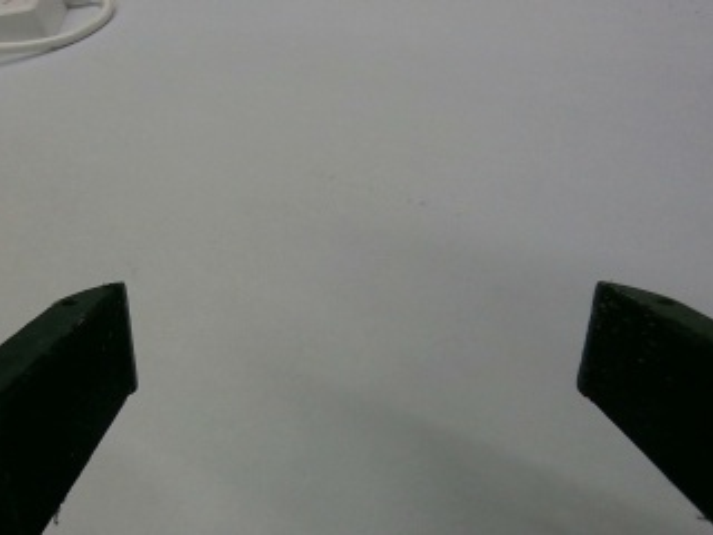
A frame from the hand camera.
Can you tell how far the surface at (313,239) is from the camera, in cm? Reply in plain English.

Along the camera's viewing axis, the surface at (313,239) is 18.8 centimeters out.

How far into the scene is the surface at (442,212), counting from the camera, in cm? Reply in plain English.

From the viewpoint of this photo, the surface at (442,212) is 19.3 centimeters away.

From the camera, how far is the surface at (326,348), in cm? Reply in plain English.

From where the picture was taken, the surface at (326,348) is about 15.7 centimeters away.

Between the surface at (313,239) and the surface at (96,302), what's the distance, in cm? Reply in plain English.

The real-world distance between the surface at (313,239) and the surface at (96,302) is approximately 11.6 centimeters.

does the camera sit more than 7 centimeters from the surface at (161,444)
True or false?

true

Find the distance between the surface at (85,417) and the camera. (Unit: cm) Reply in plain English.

The camera is separated from the surface at (85,417) by 7.1 centimeters.

